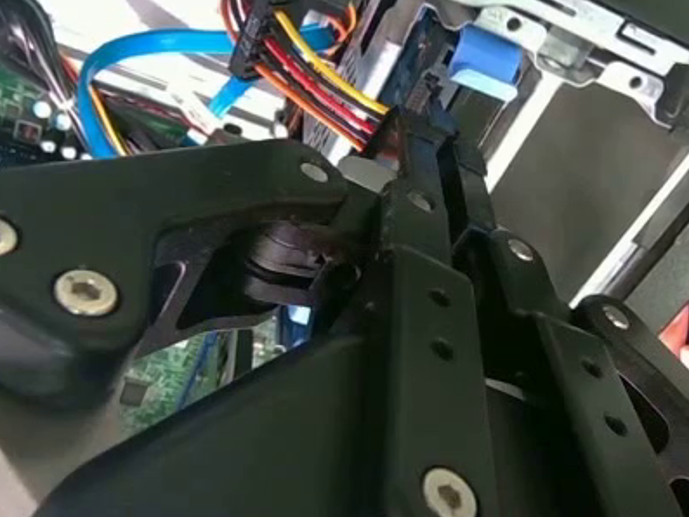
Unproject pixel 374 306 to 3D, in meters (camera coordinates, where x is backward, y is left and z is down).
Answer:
(-0.092, -0.004, 0.006)

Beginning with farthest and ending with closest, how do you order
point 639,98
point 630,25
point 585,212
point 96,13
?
point 96,13, point 585,212, point 639,98, point 630,25

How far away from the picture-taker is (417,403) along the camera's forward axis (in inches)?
2.88

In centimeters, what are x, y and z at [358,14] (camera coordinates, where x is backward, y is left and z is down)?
(-21.2, -0.4, -7.7)

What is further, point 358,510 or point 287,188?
point 287,188

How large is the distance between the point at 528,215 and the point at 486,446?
0.695 feet

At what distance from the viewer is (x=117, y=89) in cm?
31.2

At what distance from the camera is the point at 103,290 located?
0.073 meters

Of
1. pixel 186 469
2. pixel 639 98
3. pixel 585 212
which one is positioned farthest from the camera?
pixel 585 212

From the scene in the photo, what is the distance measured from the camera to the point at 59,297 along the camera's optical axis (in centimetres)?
7.0

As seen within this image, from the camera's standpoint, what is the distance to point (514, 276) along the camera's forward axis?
115mm

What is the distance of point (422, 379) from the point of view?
7.7 cm

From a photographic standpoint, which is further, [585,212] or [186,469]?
[585,212]

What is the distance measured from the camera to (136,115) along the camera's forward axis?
280 mm

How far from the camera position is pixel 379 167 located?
0.439 ft

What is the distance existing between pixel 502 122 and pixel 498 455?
11.2 centimetres

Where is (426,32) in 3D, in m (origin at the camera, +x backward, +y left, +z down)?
(-0.166, -0.020, -0.056)

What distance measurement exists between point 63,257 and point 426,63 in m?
0.116

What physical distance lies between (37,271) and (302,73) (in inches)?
3.92

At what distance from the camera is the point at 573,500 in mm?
77

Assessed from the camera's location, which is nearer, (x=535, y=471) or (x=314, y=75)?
(x=535, y=471)

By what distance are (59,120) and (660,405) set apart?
0.933ft

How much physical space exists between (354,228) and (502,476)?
49 mm
